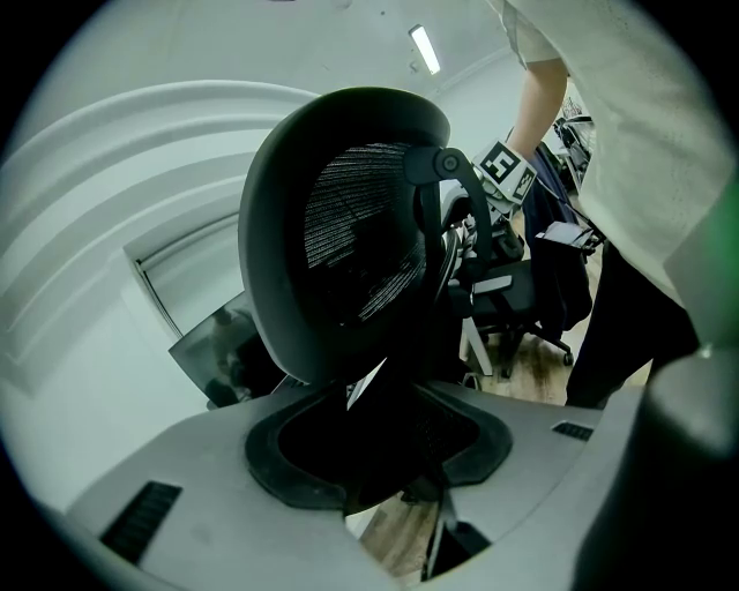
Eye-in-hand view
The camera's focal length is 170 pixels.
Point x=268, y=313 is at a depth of 3.1 inches.
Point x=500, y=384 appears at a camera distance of 33.0 inches.
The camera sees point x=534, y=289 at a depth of 22.6 inches.
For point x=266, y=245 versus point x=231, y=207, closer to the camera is point x=266, y=245.
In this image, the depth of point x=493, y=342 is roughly 43.3 inches.
